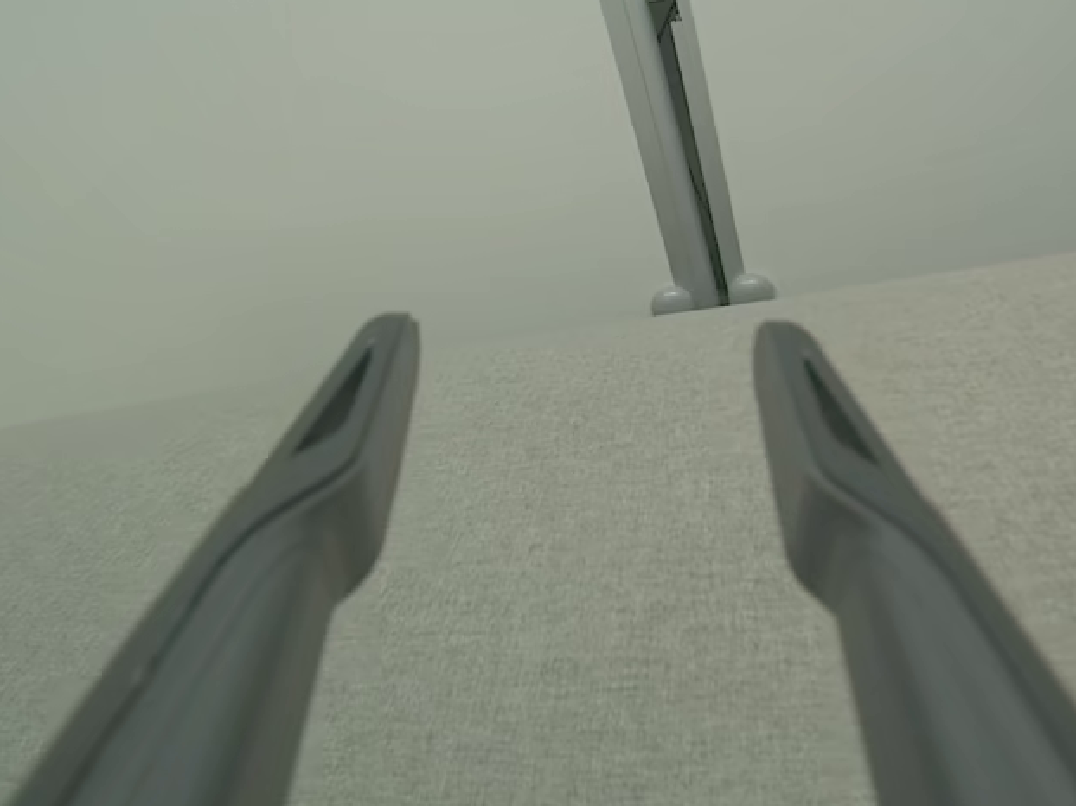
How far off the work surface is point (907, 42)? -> 51 millimetres
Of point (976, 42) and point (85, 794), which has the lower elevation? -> point (976, 42)
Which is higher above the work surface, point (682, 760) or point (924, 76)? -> point (924, 76)
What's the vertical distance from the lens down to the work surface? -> 196 millimetres
